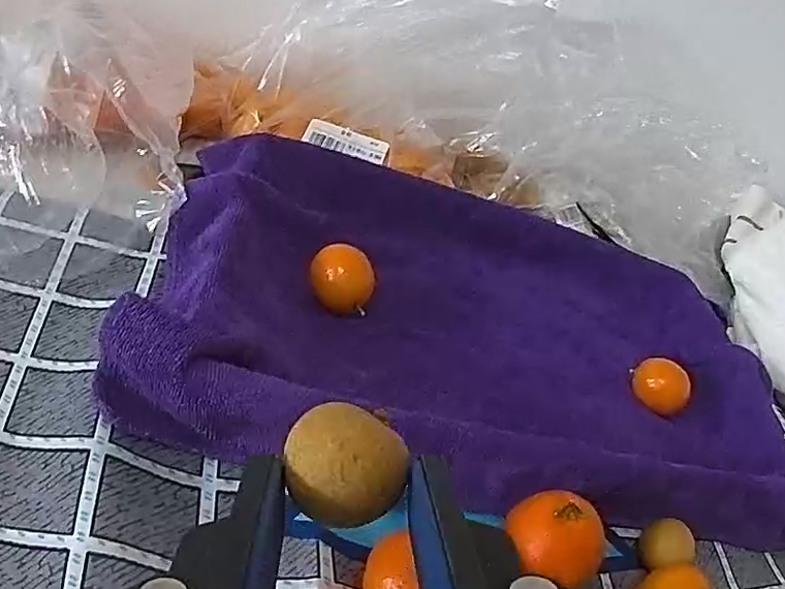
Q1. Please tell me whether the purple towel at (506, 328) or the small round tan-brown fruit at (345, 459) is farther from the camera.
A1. purple towel

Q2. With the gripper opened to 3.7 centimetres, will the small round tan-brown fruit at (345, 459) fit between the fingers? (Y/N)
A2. Y

